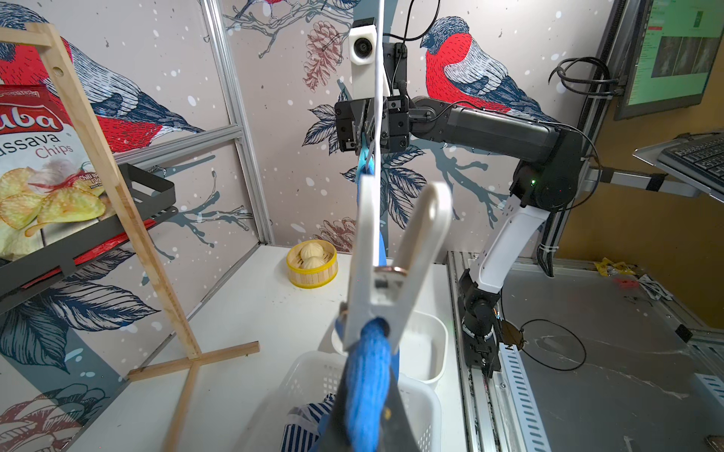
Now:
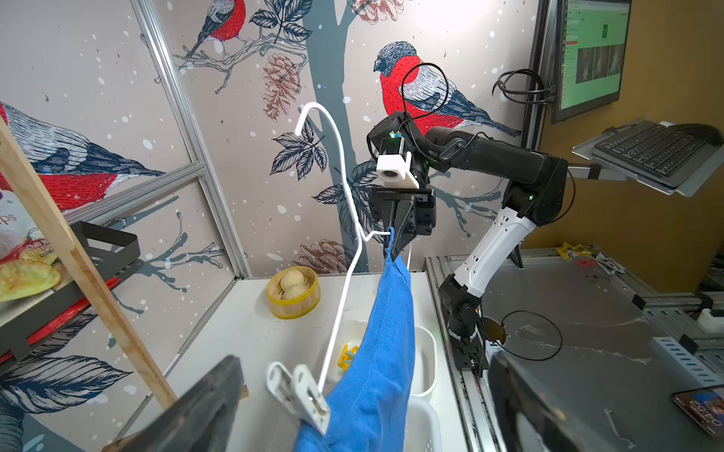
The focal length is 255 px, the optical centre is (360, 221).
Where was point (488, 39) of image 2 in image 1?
[552, 20]
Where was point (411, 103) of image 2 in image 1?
[455, 85]
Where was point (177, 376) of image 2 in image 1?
[198, 323]
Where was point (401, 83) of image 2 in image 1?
[448, 63]
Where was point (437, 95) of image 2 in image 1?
[485, 79]
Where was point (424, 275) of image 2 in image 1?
[444, 268]
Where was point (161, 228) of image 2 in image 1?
[197, 183]
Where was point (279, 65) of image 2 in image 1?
[324, 33]
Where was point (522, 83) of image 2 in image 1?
[586, 72]
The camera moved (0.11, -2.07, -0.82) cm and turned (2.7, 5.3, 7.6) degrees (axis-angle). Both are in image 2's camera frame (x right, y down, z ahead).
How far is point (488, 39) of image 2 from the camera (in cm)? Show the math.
Same point in image 1: (552, 20)
Lens distortion: small, but non-square pixels can throw off triangulation
Depth ≈ 65.5 cm
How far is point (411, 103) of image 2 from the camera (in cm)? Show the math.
Same point in image 1: (455, 85)
Lens distortion: small, but non-square pixels can throw off triangulation
Depth ≈ 73.3 cm
